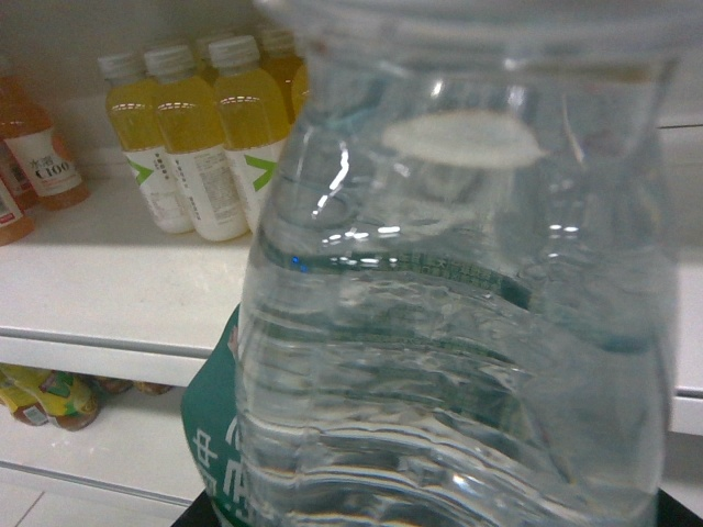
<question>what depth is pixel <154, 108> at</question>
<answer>40.6 centimetres</answer>
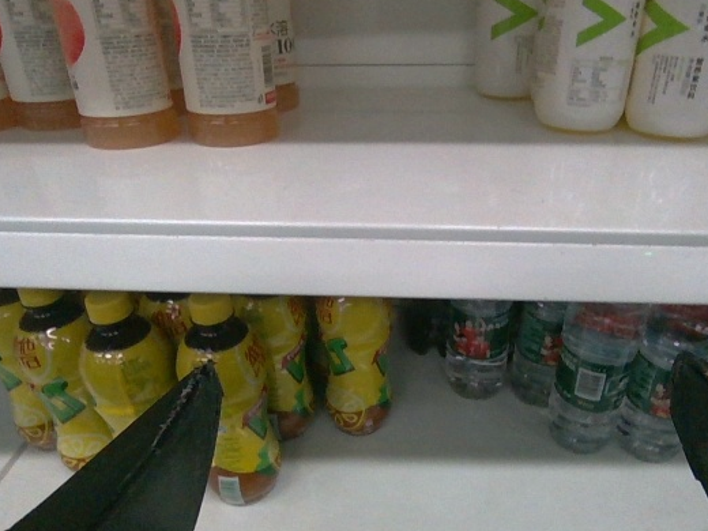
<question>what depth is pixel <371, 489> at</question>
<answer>49.1 centimetres</answer>
